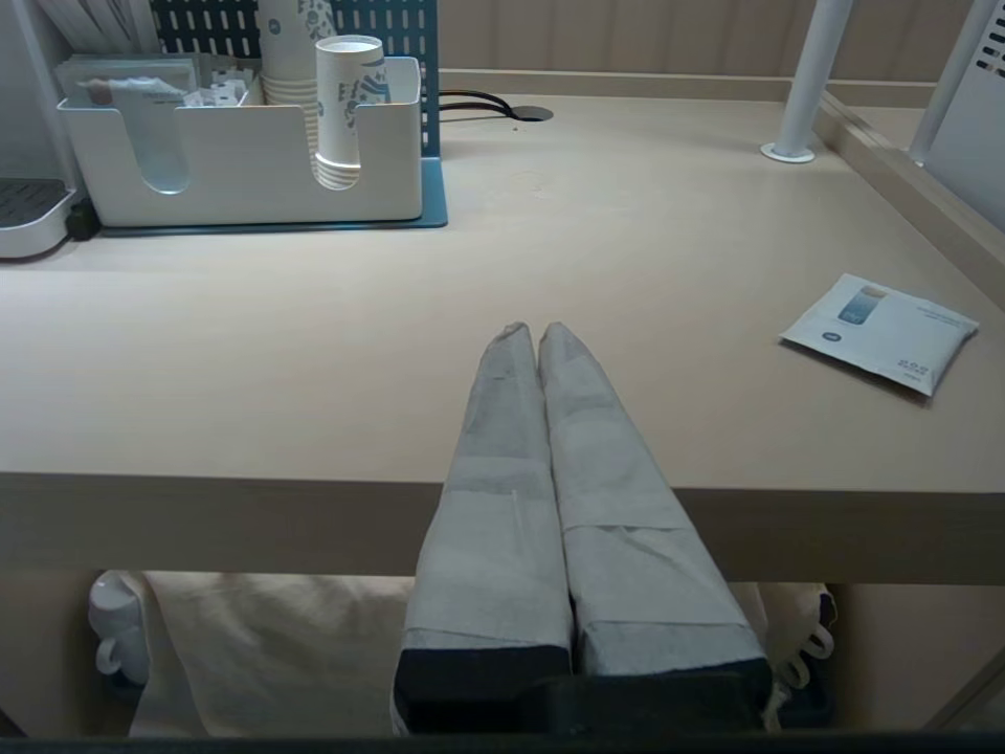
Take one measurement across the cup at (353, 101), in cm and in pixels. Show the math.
Physical size ≈ 5.9 cm
Edge pixels: (317, 102), (390, 100)
Apparent size = √((390 - 317)² + (102 - 100)²) = 73 px
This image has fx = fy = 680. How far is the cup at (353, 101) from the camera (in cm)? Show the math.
Depth = focal length · physical size / apparent size = 680 · 5.9 / 73 = 55.0 cm
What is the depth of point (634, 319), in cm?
50.0
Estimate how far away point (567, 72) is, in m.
0.901
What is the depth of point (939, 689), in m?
0.580
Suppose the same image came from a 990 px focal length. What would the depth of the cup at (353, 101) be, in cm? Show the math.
Depth = focal length · physical size / apparent size = 990 · 5.9 / 73 = 80.0 cm
